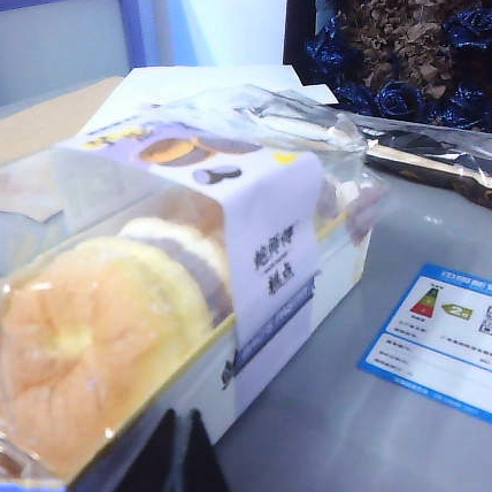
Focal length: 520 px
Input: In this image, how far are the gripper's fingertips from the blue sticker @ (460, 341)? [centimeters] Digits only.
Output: 10.6
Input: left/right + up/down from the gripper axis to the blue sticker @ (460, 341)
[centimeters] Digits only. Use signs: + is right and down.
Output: 8.0, 3.8
